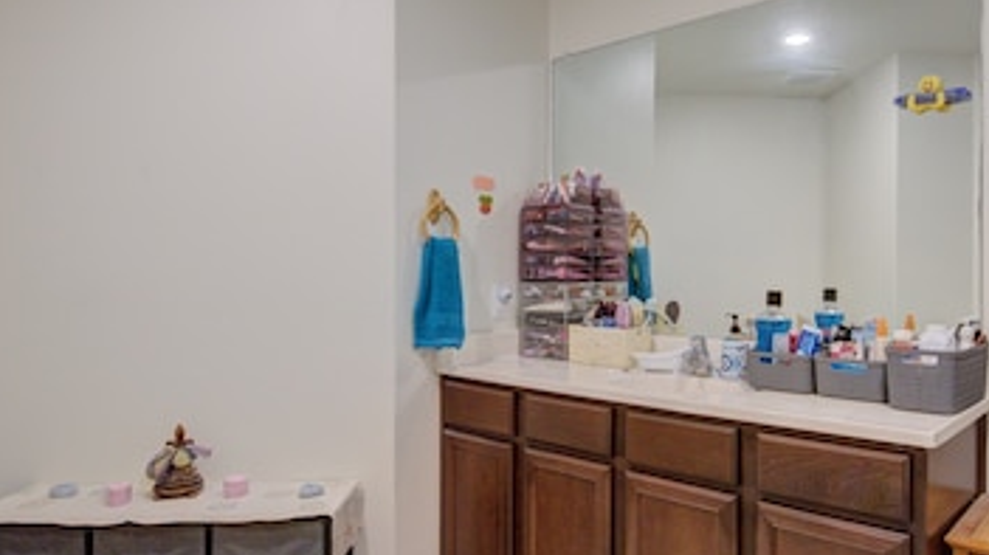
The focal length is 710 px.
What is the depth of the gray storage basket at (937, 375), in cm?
177.2
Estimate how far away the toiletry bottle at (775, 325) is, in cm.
222.6
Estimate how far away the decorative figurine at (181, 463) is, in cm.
226.7
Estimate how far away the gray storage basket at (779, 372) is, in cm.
207.0
